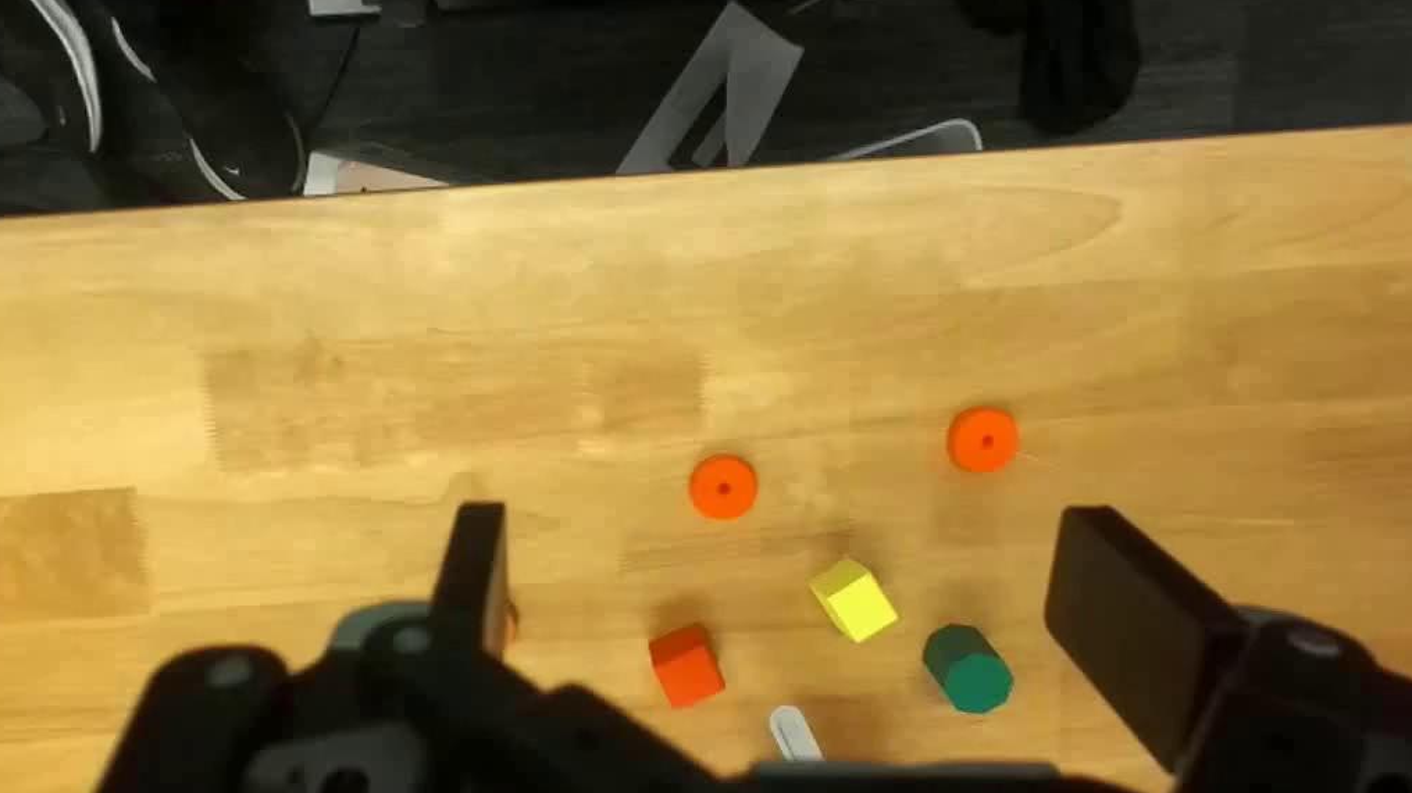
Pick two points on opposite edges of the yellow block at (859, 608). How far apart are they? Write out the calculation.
True span ≈ 4.3 cm
Edge pixels: (831, 567), (876, 632)
Span in pixels = √((876 − 831)² + (632 − 567)²) = 79 px
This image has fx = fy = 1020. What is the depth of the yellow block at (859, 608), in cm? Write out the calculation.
Depth = focal length × true span ÷ span in pixels = 1020 × 4.3 ÷ 79 = 55.5 cm
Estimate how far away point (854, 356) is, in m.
0.56
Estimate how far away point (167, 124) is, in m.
1.21
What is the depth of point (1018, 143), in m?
1.27
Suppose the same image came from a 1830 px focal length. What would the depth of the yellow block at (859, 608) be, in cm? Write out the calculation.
Depth = focal length × true span ÷ span in pixels = 1830 × 4.3 ÷ 79 = 99.6 cm
